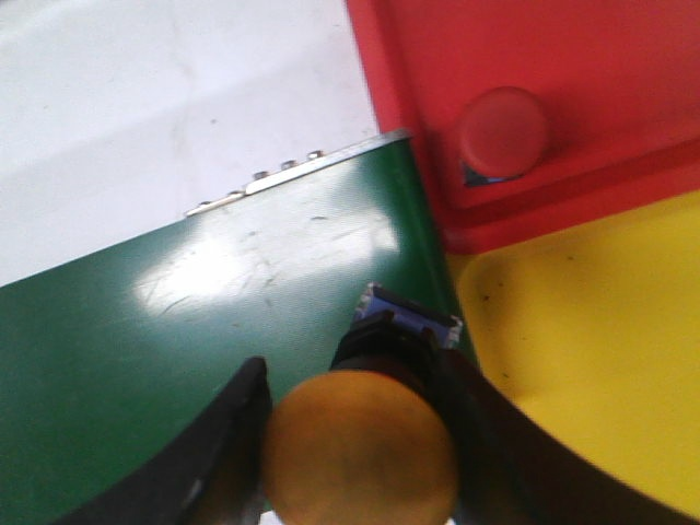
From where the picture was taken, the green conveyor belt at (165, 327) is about 26.0 cm away.
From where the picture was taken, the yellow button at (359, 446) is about 8.7 cm away.
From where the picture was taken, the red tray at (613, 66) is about 28.8 cm away.
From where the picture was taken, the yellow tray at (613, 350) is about 29.9 cm away.
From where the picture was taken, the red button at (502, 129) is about 22.4 cm away.
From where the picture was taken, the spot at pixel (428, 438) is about 9.0 cm away.
